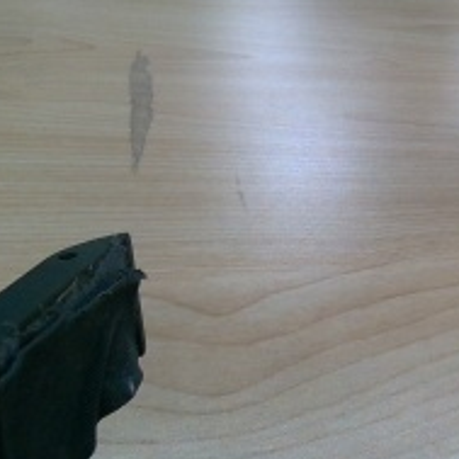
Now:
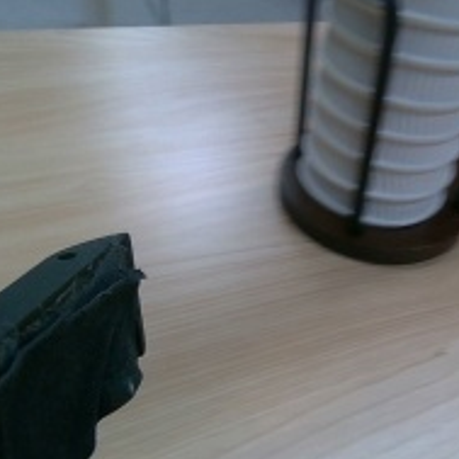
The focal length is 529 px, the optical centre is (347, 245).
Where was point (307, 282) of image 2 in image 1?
out of view
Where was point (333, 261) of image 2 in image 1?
out of view
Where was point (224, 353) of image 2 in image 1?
out of view
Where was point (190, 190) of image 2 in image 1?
[456, 81]
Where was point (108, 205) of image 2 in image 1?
[391, 77]
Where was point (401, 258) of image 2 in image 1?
out of view
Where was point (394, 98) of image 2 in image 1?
out of view
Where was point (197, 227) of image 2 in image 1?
out of view
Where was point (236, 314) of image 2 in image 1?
out of view
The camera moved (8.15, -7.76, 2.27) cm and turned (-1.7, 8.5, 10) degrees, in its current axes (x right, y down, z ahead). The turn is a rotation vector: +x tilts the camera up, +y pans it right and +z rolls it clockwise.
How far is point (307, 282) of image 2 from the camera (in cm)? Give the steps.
In image 1: out of view, so can't triangulate
Estimated depth ≈ 24.2 cm
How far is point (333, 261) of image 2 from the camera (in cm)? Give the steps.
In image 1: out of view, so can't triangulate
Estimated depth ≈ 25.5 cm
